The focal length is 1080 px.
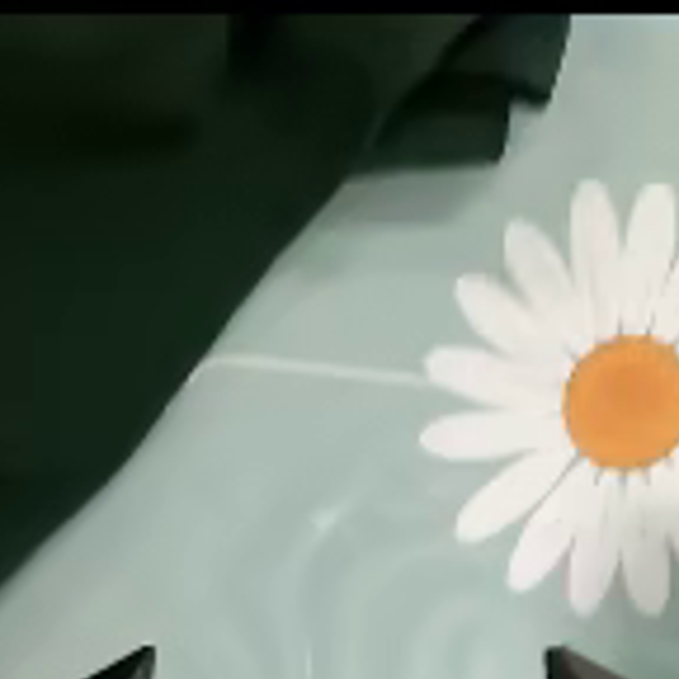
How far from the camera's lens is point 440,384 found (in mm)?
313

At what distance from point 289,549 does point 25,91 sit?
0.467 feet

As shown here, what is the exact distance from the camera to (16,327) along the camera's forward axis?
298 mm

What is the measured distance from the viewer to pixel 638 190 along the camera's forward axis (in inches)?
12.31

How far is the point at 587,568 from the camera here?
31.8 centimetres

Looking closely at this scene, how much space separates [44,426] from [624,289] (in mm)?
169

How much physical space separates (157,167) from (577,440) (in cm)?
14.1

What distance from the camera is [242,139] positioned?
0.284m

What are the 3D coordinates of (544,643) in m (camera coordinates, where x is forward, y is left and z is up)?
(0.319, -0.062, -0.092)

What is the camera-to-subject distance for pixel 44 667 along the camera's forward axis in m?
0.311

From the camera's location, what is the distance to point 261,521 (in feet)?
1.025

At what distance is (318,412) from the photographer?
31.2cm

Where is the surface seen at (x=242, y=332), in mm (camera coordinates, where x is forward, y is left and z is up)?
(310, 27, 2)

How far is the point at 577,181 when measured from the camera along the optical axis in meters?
0.312

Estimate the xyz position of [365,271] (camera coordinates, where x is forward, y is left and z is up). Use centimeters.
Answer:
(31.1, -0.7, 1.9)

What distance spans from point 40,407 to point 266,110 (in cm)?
10.2

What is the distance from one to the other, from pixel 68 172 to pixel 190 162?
0.033 meters

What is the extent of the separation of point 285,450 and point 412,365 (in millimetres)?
44
